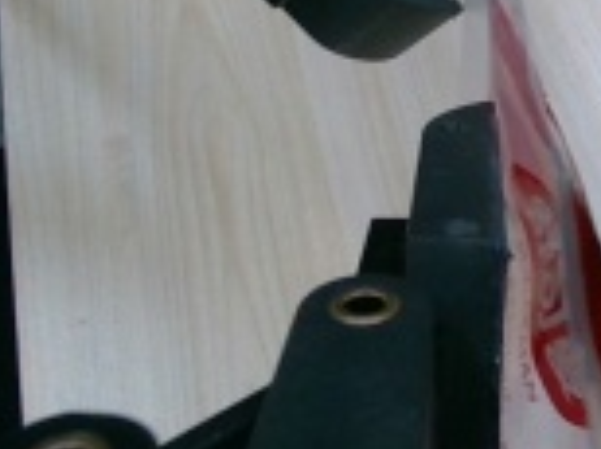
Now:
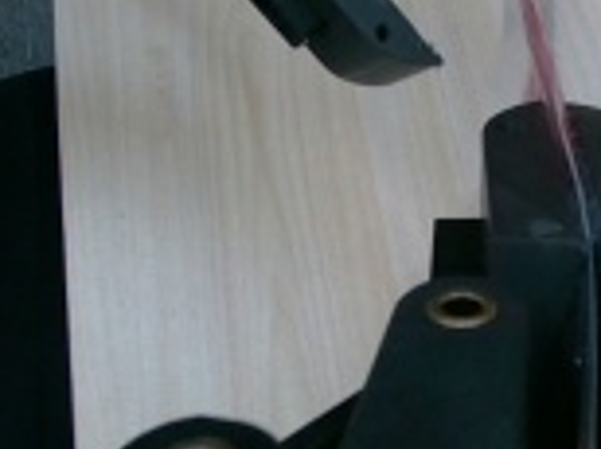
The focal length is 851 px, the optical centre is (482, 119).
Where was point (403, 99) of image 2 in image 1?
[378, 181]
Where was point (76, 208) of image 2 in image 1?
[31, 317]
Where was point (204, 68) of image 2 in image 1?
[168, 159]
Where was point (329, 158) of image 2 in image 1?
[304, 251]
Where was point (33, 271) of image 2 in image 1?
out of view
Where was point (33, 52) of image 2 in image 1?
out of view
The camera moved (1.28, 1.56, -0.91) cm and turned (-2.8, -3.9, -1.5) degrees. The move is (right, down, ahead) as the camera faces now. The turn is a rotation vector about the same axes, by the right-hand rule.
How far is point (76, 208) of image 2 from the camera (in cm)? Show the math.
Match in image 1: (31, 317)
Lens distortion: small
Corrected for the turn = (31, 317) rotated by (2.8, 3.9, 1.5) degrees = (102, 257)
Shift in y = 257 - 208 = 49 px
Pixels from centre = 257 - 119 = 138 px
Depth = (focal length · move down - pixels from centre · move ahead) / shift = (851 · 1.56 - 138 · (-0.91)) / 49 = (1327.56 - (-125.58)) / 49 = 1453.14 / 49 = 29.7 cm
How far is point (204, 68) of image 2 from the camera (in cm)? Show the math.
Match in image 1: (168, 159)
Lens distortion: small
Corrected for the turn = (168, 159) rotated by (2.8, 3.9, 1.5) degrees = (232, 110)
Shift in y = 110 - 68 = 42 px
Pixels from centre = 110 - 119 = -9 px
Depth = (focal length · move down - pixels from centre · move ahead) / shift = (851 · 1.56 - (-9) · (-0.91)) / 42 = (1327.56 - 8.19) / 42 = 1319.37 / 42 = 31.4 cm
